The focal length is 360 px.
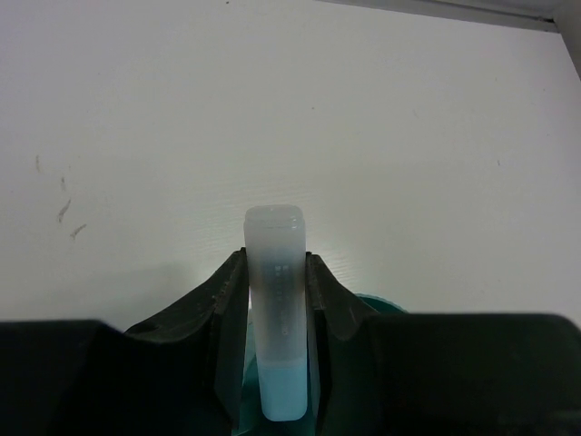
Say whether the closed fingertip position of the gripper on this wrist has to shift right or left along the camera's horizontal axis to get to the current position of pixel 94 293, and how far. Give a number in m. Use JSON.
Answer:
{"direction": "left", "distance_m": 0.131}

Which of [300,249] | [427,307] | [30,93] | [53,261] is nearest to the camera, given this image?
[300,249]

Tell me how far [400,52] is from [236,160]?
26.4 cm

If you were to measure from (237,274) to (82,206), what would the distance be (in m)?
0.195

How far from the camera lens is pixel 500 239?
1.347 feet

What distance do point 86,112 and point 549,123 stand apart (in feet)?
1.932

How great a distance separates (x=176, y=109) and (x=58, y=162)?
9.9cm

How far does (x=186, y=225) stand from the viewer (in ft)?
0.919

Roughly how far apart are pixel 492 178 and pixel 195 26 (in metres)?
0.375

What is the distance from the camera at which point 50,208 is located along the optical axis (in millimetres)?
248

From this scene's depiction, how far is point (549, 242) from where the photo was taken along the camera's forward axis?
44.3 centimetres

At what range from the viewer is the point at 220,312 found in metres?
0.086

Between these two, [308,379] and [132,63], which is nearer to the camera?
[308,379]

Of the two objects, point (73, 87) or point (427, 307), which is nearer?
point (73, 87)

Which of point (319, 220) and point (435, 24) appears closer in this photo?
point (319, 220)

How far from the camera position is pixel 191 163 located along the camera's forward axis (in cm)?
29.5

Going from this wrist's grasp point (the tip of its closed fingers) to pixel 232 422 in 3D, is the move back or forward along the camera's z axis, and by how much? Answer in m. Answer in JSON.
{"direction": "back", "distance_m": 0.051}

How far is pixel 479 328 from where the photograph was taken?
33mm

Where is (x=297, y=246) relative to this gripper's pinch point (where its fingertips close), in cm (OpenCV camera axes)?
(0.8, -0.7, 0.1)

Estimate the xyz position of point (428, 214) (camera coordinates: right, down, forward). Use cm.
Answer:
(14.3, -0.4, 37.8)

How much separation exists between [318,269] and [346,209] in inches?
8.77

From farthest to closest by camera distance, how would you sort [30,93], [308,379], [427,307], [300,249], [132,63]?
1. [427,307]
2. [132,63]
3. [30,93]
4. [308,379]
5. [300,249]

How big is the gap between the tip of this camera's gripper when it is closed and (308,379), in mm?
71

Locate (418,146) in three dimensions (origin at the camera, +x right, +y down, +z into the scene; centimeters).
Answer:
(14.0, -8.1, 39.9)

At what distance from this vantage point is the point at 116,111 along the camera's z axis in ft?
0.927

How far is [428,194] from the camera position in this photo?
38.6 cm

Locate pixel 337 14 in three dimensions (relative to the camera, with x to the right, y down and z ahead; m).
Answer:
(0.050, -0.234, 0.406)
